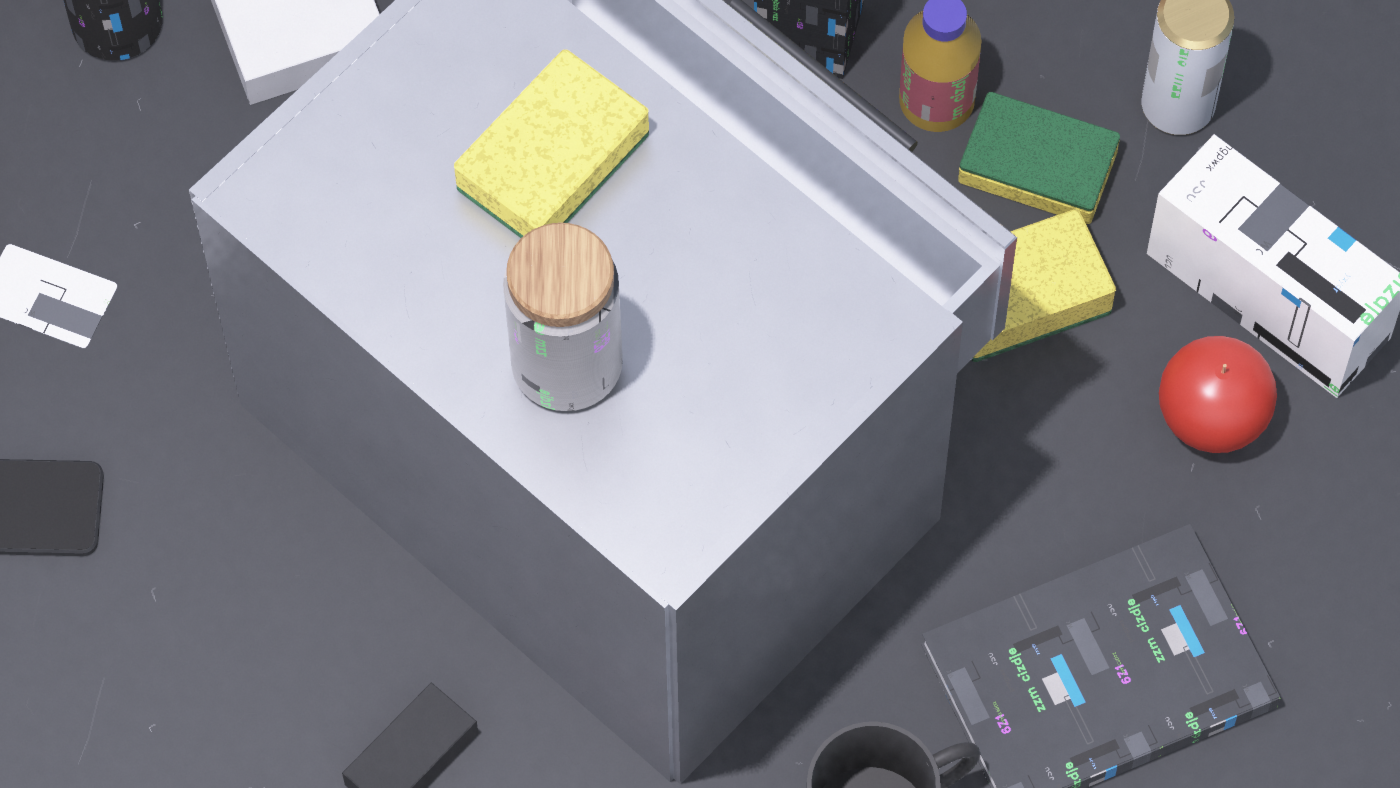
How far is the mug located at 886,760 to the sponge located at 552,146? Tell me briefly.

0.49 meters or so.

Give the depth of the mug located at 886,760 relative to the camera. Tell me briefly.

Its depth is about 2.95 meters.

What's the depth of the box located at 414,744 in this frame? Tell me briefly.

Roughly 2.95 meters.

